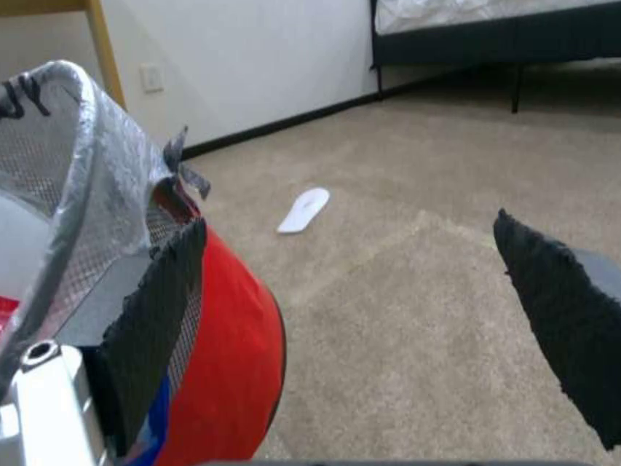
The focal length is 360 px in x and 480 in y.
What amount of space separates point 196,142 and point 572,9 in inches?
71.29

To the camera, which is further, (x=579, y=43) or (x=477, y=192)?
(x=579, y=43)

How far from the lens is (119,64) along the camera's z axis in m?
1.704

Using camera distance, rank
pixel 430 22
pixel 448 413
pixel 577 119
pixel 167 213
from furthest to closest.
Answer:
1. pixel 430 22
2. pixel 577 119
3. pixel 448 413
4. pixel 167 213

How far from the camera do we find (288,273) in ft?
2.742

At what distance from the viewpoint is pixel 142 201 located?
0.734ft

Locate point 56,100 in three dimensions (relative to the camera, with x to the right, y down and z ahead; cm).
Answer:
(-18.9, -7.4, 26.9)

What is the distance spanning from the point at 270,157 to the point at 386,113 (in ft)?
2.763

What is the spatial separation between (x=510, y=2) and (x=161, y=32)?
1.677 meters

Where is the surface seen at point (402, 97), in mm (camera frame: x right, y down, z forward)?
(657, -724, 2508)

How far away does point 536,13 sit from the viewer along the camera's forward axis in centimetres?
152.8

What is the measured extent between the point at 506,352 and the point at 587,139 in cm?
104.8

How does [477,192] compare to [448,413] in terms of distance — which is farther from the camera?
[477,192]

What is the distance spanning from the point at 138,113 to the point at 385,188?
1.300 metres

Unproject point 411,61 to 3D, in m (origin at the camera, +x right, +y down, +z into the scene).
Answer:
(0.645, -0.817, 2.226)

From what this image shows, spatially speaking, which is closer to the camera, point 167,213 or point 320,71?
point 167,213

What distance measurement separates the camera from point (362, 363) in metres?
0.569

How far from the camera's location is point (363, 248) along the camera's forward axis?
0.866 metres

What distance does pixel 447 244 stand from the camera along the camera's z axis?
819 millimetres

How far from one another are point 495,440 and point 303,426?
24.8cm

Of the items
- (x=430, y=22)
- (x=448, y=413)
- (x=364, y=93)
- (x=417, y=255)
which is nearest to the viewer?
(x=448, y=413)

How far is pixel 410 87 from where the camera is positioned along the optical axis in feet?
8.705

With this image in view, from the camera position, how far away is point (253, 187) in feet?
4.544
